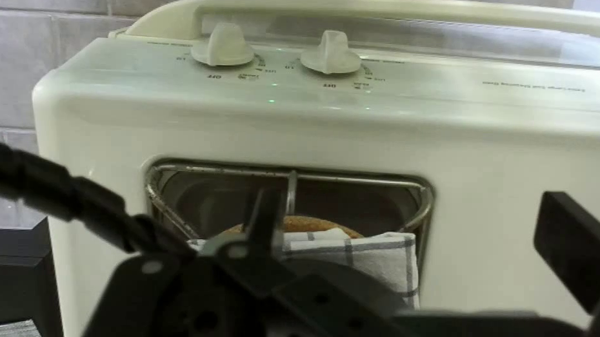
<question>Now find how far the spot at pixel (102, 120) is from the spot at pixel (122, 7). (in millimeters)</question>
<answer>949 mm</answer>
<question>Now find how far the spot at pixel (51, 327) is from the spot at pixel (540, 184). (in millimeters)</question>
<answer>592 mm</answer>
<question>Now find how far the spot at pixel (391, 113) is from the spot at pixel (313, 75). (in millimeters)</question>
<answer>75 mm</answer>
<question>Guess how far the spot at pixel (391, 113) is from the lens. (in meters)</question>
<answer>0.333 m</answer>
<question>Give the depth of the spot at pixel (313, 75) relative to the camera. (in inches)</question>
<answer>14.6 in</answer>
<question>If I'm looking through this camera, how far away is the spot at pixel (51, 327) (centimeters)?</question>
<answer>61.7 cm</answer>
